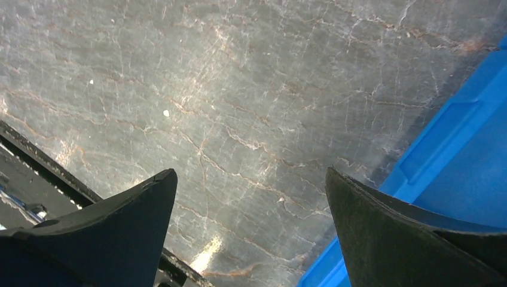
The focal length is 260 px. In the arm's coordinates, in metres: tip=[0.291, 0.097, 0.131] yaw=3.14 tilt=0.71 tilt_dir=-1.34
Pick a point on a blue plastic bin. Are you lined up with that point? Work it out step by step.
Blue plastic bin: at (448, 176)
Where the gripper would land, going straight down: (273, 137)
Offset right in the image ≈ 0.166 m
Offset up in the image ≈ -0.033 m
Image right, in the arm's axes = (cos(yaw), sin(yaw)) = (cos(3.14), sin(3.14)) = (-1.000, 0.002)
Image up, in the arm's axes = (-sin(yaw), cos(yaw)) = (-0.002, -1.000)
Move = offset right × image right + offset up × image up = 0.166 × (-1.000, 0.002) + (-0.033) × (-0.002, -1.000) = (-0.166, 0.033) m
Goal = tip + move = (0.291, 0.097) + (-0.166, 0.033) = (0.125, 0.130) m
Length of the move = √((-0.166)² + 0.033²) = 0.169 m
Lined up (within 0.02 m)? 0.169 ≥ 0.02, so no
